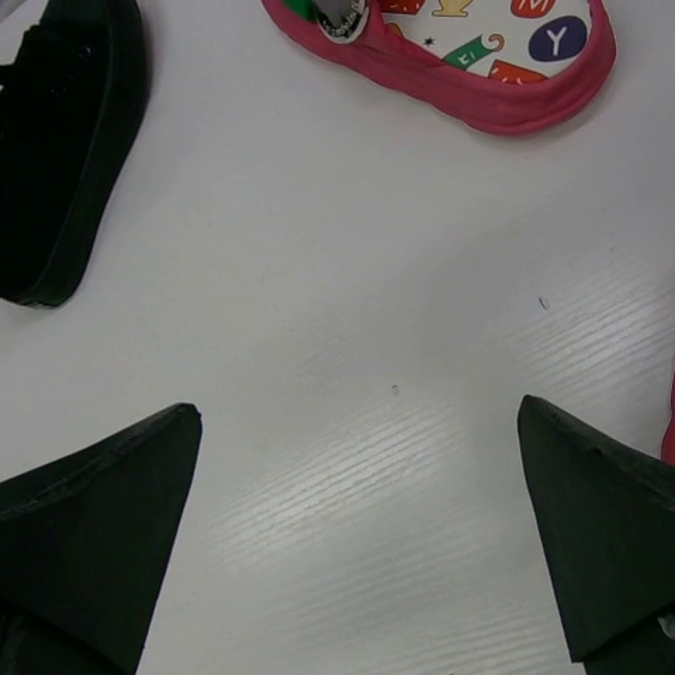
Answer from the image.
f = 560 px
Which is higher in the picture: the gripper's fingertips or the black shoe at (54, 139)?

the black shoe at (54, 139)

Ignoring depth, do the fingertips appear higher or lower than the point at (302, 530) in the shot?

higher

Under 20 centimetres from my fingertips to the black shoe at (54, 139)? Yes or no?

no

